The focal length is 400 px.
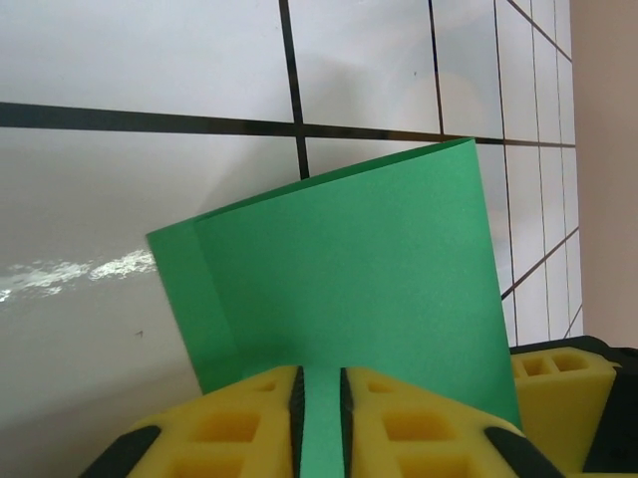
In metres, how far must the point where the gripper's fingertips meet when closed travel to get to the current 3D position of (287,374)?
0.01

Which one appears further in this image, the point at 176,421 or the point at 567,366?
the point at 567,366

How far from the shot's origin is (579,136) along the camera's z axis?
1.722 ft

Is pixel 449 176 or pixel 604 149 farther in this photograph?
pixel 604 149

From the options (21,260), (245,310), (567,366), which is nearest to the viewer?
(21,260)

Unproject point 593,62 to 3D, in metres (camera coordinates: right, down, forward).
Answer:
(0.362, -0.235, 0.511)

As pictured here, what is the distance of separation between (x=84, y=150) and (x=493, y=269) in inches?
4.15

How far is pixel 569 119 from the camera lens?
451 millimetres

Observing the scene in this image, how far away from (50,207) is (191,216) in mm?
28

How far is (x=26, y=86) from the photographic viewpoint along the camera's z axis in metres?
0.07

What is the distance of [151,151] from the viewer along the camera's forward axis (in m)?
0.08

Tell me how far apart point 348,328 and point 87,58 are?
0.08 meters

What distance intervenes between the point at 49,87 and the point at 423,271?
91mm

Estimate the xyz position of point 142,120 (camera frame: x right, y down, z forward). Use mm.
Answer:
(-36, -25, 80)

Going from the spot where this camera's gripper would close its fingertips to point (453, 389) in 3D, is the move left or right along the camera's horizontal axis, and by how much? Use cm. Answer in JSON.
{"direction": "right", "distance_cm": 3.6}

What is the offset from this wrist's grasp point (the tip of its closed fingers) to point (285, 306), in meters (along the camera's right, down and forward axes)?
(-0.009, -0.019, 0.001)

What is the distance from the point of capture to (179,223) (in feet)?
0.28

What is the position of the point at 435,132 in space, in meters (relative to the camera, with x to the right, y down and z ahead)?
(0.055, -0.051, 0.183)

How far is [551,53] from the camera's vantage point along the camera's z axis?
38.4 cm

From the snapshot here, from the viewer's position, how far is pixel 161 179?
3.29 inches

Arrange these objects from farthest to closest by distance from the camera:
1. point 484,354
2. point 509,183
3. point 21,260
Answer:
point 509,183 > point 484,354 > point 21,260

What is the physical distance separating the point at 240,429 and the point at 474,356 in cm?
7.0

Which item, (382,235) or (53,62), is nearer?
(53,62)

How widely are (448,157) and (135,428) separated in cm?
9.2

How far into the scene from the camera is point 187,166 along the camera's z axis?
8.8cm

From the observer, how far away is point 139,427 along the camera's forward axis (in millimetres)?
64

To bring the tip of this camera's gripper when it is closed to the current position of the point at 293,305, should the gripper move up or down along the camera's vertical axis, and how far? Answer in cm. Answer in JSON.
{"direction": "up", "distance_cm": 1.9}
